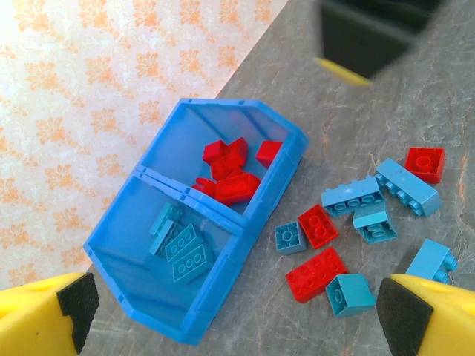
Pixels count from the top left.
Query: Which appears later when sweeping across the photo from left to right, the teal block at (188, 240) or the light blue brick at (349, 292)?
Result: The light blue brick.
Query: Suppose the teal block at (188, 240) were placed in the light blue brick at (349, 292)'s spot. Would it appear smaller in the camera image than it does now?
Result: No.
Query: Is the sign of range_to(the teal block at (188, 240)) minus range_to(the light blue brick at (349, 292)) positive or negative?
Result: Positive.
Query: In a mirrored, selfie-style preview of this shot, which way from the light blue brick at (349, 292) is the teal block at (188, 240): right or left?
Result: Right.
